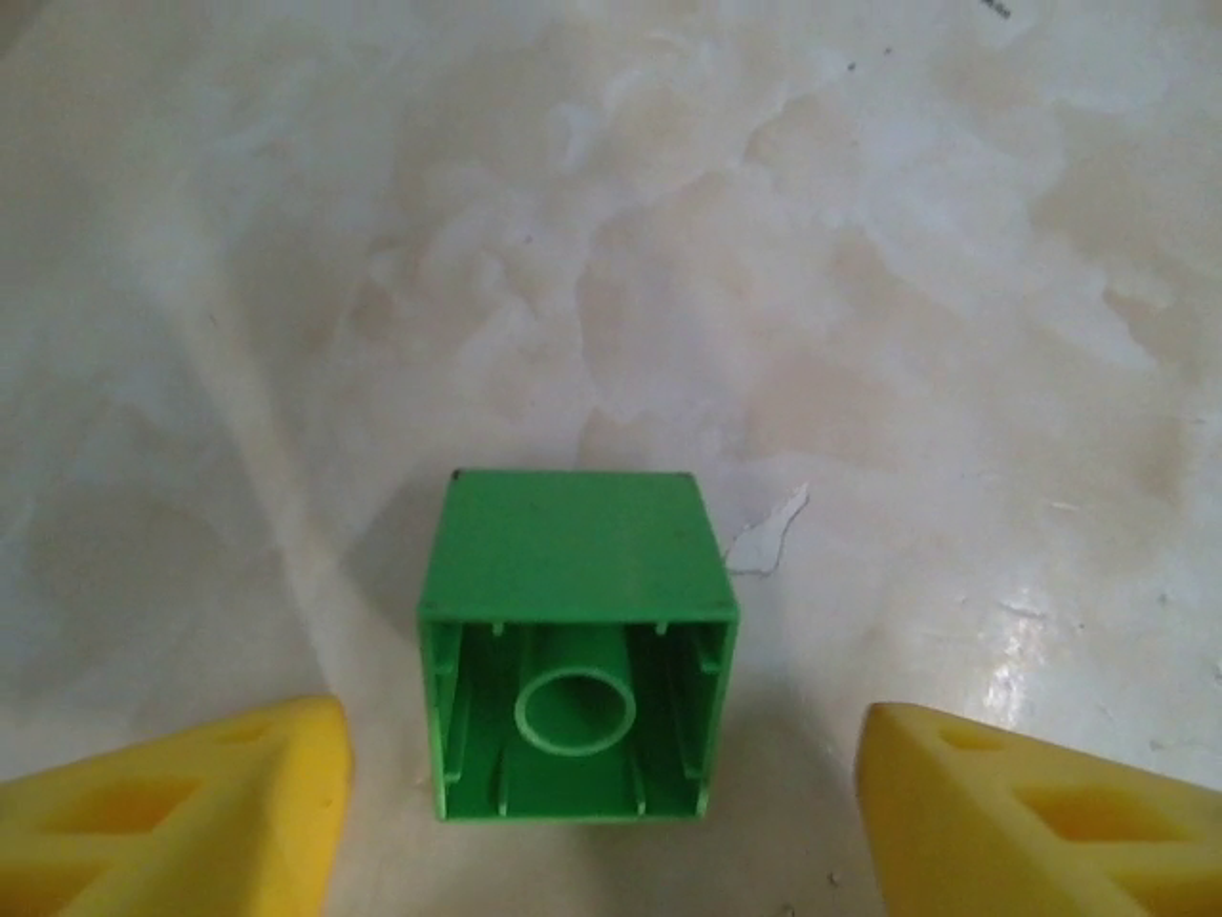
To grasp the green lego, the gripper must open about 0.031 m.
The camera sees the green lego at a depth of 0.080 m.
